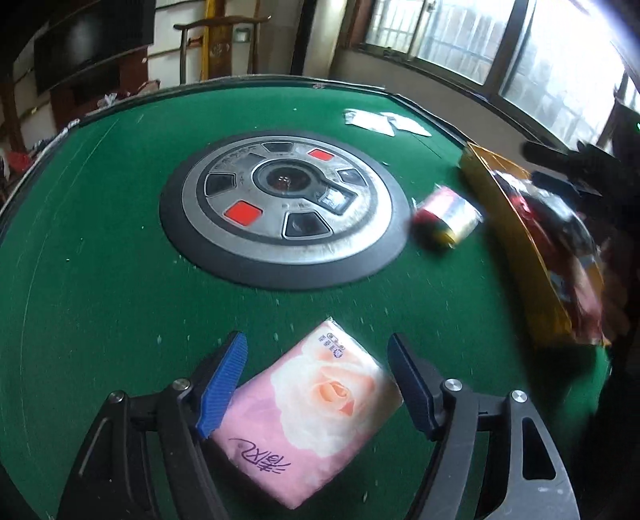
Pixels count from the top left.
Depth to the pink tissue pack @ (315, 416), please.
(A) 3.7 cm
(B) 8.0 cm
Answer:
B
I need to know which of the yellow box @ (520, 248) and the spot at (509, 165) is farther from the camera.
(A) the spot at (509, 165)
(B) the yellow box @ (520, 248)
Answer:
A
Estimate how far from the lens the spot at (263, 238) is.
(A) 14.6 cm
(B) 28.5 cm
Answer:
A
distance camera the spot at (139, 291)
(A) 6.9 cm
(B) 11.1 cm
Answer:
B
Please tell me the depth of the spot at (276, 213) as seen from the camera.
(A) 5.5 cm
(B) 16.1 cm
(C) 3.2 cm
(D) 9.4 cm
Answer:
B
